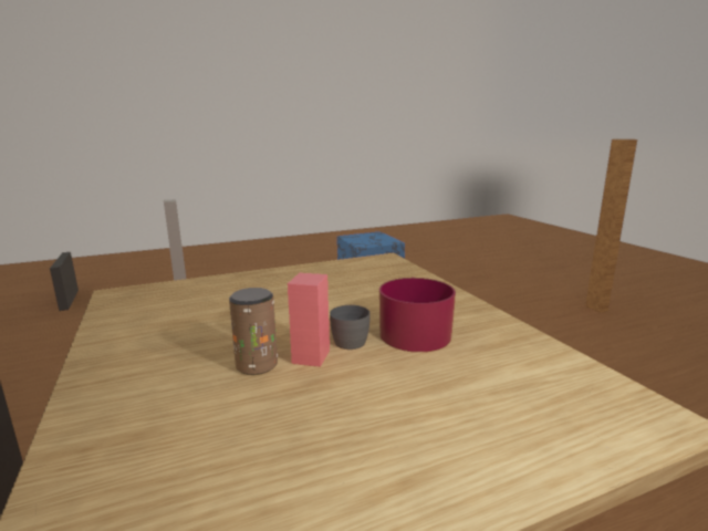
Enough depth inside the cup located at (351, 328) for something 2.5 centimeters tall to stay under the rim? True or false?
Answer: true
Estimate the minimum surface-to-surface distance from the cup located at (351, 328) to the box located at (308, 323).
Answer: approx. 1.2 centimeters
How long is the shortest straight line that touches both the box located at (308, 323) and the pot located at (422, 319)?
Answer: approx. 9.7 centimeters
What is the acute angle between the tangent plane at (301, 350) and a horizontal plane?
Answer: approx. 90 degrees
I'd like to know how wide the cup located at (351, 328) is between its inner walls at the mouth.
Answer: approx. 6.7 centimeters
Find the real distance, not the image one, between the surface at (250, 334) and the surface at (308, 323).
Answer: approx. 8.7 centimeters
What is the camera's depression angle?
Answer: approx. 17 degrees
